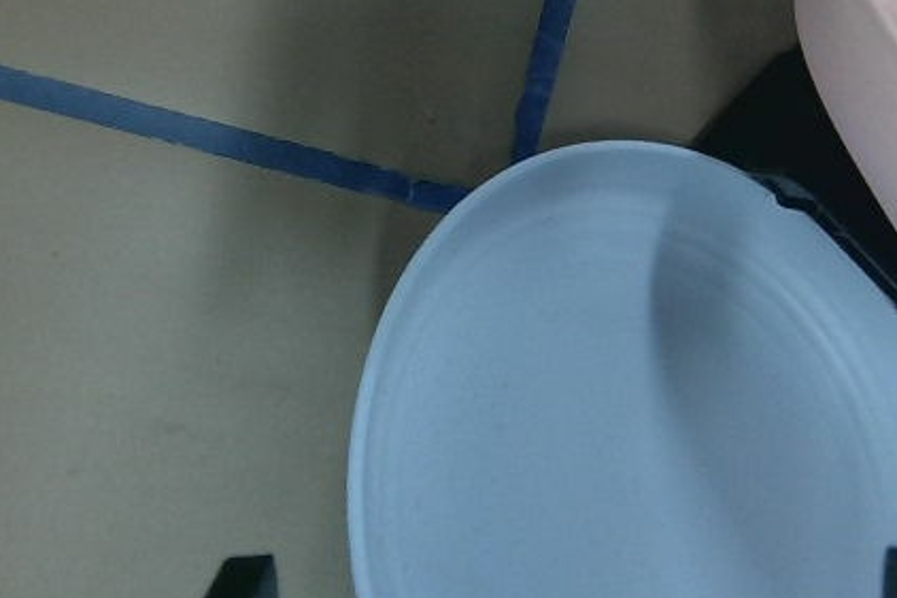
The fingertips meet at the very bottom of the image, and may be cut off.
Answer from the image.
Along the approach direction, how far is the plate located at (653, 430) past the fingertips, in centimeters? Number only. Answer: 13.5
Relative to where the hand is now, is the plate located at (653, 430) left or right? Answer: right
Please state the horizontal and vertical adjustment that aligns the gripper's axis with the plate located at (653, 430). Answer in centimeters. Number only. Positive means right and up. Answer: (3.4, -2.1)
